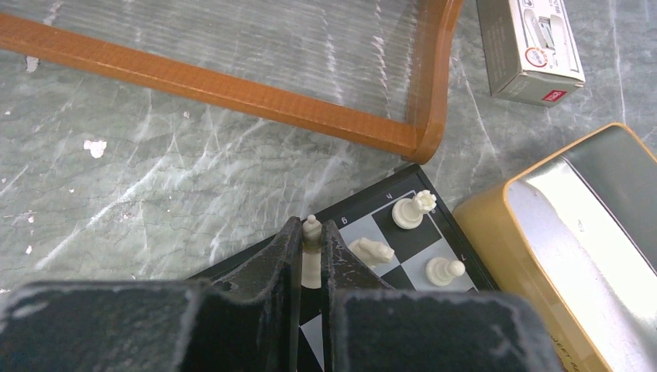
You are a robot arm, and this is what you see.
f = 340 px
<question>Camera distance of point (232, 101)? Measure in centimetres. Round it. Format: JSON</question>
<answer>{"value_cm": 19}</answer>
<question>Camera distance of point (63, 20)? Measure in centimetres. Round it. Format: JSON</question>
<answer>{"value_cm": 21}</answer>
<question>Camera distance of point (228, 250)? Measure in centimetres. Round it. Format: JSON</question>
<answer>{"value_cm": 19}</answer>
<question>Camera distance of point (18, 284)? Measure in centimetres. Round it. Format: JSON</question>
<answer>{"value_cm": 16}</answer>
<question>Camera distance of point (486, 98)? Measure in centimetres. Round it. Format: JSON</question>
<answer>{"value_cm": 26}</answer>
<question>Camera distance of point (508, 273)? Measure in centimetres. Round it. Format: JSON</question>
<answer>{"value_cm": 18}</answer>
